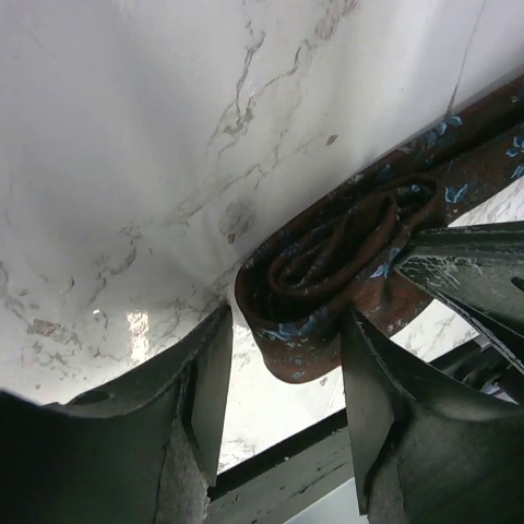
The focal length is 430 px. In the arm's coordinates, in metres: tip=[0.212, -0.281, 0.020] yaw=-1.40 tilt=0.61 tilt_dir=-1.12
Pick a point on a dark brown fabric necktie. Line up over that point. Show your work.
Dark brown fabric necktie: pixel (325, 262)
Where the gripper would land: (285, 317)
Offset right in the image ~ 0.011 m
Offset up in the image ~ 0.024 m
Image right, in the arm's axes = (cos(yaw), sin(yaw)) = (cos(-1.40), sin(-1.40)) = (0.170, -0.985)
Image up, in the arm's axes = (-sin(yaw), cos(yaw)) = (0.985, 0.170)
Move = offset right * image right + offset up * image up = 0.011 * (0.170, -0.985) + 0.024 * (0.985, 0.170) = (0.026, -0.007) m
Target = tip + move = (0.212, -0.281) + (0.026, -0.007) = (0.238, -0.288) m
Distance to move = sqrt(0.026**2 + (-0.007)**2) = 0.027 m
Lined up before the move (within 0.02 m)? 0.027 >= 0.02, so no
